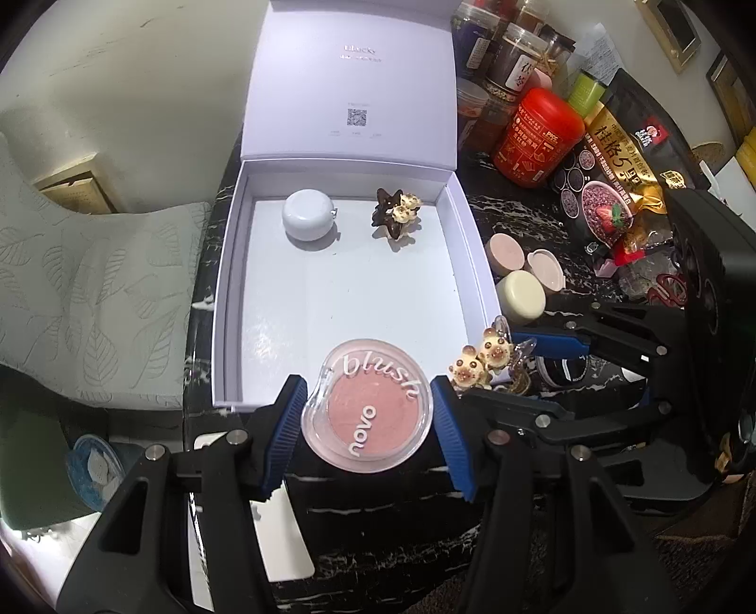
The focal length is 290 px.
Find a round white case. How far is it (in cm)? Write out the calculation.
Position in the image: (308, 221)
Edge pixels: (281, 215), (335, 215)
Span in pixels = 335 - 281 = 54 px
Physical span ≈ 5.0 cm
Depth = focal length · physical span / span in pixels = 290 · 5.0 / 54 = 26.9 cm
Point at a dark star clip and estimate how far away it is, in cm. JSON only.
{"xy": [396, 214], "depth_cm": 26.6}
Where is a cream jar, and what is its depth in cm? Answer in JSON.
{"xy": [522, 294], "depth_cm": 25.3}
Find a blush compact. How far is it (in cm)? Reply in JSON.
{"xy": [367, 412], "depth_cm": 10.9}
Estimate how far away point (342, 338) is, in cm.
25.2
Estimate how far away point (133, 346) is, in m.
0.44
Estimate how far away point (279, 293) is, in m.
0.26
